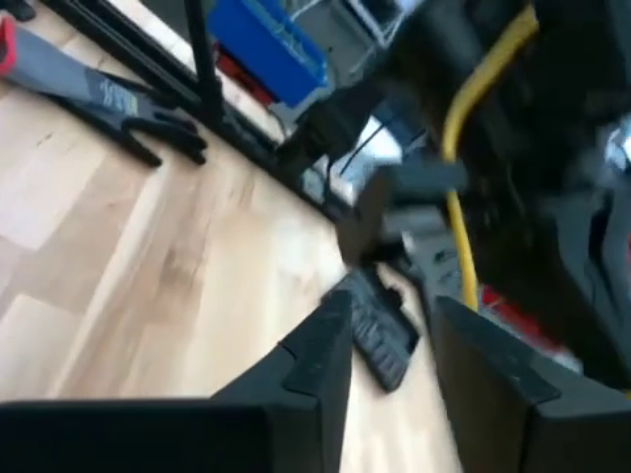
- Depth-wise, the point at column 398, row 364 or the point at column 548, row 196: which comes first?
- The point at column 548, row 196, it seems.
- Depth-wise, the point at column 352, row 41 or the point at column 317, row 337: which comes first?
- The point at column 317, row 337, it seems.
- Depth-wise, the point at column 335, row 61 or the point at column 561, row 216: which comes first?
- The point at column 561, row 216, it seems.
